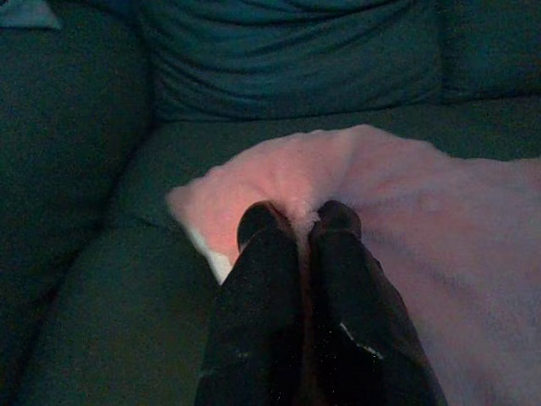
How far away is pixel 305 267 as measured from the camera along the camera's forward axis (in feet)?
0.263

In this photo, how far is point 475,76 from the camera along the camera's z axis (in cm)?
60.0

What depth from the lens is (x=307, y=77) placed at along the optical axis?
524mm

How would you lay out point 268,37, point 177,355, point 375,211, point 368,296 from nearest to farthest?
point 368,296
point 375,211
point 177,355
point 268,37

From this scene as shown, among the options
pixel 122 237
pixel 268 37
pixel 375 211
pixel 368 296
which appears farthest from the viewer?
pixel 268 37

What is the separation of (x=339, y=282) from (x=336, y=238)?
0.013m

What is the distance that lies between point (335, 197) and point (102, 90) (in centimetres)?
39.1

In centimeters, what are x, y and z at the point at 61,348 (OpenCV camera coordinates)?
(-13.4, 9.1, 21.9)

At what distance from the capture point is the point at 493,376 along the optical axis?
0.249 ft

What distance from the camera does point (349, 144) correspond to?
12.0 cm

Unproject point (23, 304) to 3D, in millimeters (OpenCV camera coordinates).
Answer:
(-160, 64, 223)

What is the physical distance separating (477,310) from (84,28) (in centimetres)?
51.8

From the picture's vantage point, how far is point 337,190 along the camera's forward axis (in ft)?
0.341

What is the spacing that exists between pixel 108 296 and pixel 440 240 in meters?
0.229

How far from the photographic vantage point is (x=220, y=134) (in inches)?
19.24

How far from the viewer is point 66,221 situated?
0.285 metres

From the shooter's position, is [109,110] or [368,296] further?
[109,110]

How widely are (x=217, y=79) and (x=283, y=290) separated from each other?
503 mm

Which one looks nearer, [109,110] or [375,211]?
[375,211]

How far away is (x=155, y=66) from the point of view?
52.7cm

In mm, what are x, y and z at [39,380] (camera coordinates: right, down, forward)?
(-139, 104, 207)

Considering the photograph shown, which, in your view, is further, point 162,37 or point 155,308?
point 162,37

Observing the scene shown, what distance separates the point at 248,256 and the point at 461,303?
0.059 meters
